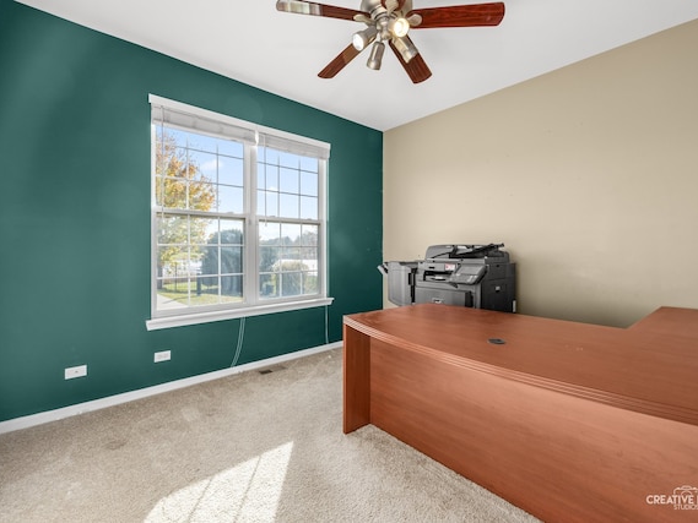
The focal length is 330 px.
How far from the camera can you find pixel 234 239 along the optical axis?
10.1ft

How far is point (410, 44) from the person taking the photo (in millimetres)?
1934

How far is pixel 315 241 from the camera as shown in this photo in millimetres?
3740

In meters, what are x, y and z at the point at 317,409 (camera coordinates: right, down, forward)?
(-0.23, 1.07, 2.34)

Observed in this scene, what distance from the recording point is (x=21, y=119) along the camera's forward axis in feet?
6.77

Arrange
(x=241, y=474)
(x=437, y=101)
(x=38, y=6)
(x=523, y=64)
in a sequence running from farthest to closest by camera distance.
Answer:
(x=437, y=101) > (x=523, y=64) > (x=38, y=6) > (x=241, y=474)

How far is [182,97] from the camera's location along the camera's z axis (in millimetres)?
2696

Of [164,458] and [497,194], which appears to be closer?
[164,458]

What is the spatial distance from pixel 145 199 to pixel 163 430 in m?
1.69

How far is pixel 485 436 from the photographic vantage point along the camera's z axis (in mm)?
1512

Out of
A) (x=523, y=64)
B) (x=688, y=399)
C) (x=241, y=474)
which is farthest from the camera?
(x=523, y=64)

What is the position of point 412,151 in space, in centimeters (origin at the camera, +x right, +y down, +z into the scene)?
(78, -136, 400)

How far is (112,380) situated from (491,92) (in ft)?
13.7

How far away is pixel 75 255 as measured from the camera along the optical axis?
225 cm

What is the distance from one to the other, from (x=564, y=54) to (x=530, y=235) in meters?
1.50

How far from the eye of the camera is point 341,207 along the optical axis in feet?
12.7

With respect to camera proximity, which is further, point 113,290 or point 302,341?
point 302,341

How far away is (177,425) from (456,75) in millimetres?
3569

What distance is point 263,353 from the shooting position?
321 cm

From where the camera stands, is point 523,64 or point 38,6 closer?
point 38,6

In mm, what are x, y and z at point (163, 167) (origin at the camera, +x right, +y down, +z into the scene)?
(-1519, -773, 2652)

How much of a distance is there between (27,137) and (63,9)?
89 centimetres

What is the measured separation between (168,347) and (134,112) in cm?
186
